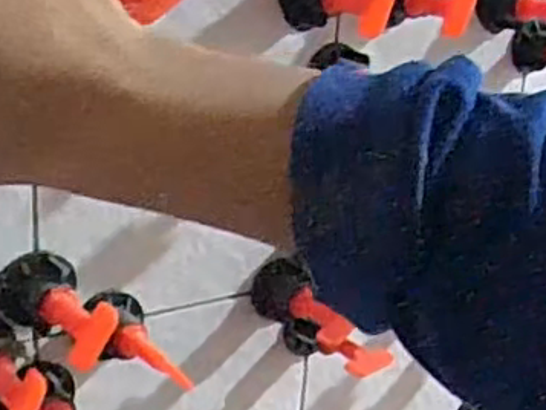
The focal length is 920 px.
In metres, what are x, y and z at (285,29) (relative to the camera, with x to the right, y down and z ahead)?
(0.006, -0.082, 0.436)

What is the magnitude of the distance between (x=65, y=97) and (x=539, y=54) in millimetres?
381

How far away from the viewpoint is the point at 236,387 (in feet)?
1.580

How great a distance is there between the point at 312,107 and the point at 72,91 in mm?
57

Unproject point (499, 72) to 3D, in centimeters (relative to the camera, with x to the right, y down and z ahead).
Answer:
(13.4, -7.9, 53.6)

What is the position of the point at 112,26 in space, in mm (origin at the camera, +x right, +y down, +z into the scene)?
(-40, -45, 242)

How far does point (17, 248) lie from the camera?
0.390 meters

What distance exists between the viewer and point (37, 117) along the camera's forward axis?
228 mm

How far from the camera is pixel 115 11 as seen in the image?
25.3 centimetres

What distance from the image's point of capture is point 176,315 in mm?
446

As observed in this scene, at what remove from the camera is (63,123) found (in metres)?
0.230

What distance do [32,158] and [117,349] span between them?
18.7 cm

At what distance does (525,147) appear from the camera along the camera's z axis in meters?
0.221

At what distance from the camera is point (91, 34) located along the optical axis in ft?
0.772

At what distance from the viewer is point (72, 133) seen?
231 millimetres
